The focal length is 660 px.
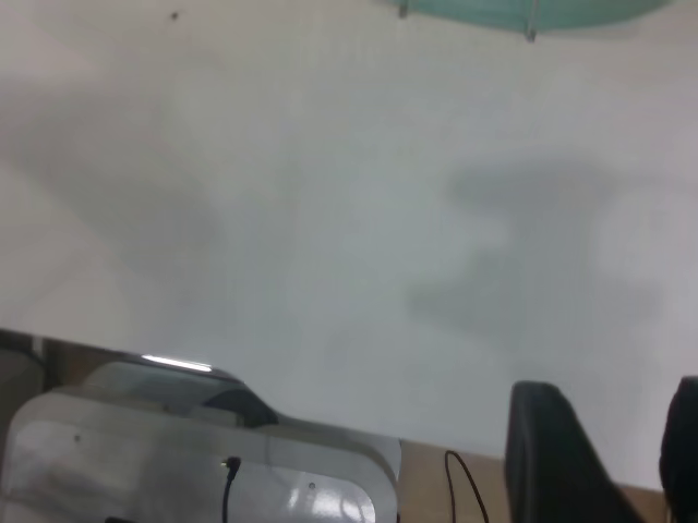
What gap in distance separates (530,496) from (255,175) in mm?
399

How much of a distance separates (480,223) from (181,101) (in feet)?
0.74

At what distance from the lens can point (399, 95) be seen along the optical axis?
1.484 feet

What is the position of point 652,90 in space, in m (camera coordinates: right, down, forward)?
(0.201, -0.114, 0.434)

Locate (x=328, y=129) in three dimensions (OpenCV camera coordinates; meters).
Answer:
(-0.010, -0.096, 0.460)

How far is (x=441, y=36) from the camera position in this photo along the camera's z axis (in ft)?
1.46

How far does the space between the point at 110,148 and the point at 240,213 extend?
0.343 ft

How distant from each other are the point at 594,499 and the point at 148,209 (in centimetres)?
43.6

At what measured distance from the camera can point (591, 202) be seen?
0.45m

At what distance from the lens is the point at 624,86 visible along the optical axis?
0.44m

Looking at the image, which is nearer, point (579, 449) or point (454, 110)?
point (579, 449)

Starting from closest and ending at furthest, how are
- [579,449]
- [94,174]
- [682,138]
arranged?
[579,449] < [682,138] < [94,174]

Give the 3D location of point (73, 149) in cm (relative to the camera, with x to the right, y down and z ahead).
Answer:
(-19.4, -8.5, 48.3)

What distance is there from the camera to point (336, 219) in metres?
0.47

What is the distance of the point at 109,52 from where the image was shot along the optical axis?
0.47 meters

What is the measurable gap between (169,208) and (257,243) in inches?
2.71

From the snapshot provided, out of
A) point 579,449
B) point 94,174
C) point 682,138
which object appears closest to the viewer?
point 579,449

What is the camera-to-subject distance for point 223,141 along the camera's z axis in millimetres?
470

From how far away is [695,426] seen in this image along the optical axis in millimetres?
115

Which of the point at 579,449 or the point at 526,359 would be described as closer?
the point at 579,449

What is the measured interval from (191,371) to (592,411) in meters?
0.29

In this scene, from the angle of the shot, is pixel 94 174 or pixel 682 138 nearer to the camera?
pixel 682 138

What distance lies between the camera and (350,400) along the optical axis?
1.568 ft
